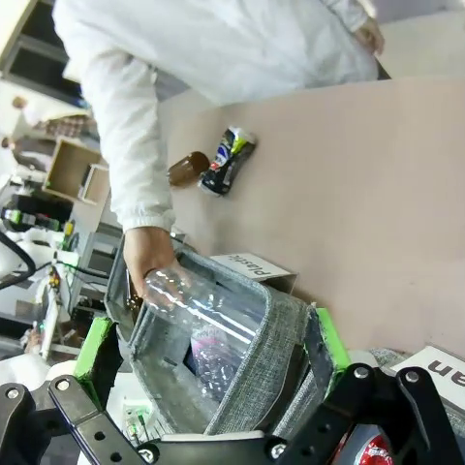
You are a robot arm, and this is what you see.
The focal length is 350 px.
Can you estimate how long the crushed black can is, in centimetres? It measures roughly 13.2 cm.
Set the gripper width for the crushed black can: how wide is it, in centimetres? Just about 4.9 cm.
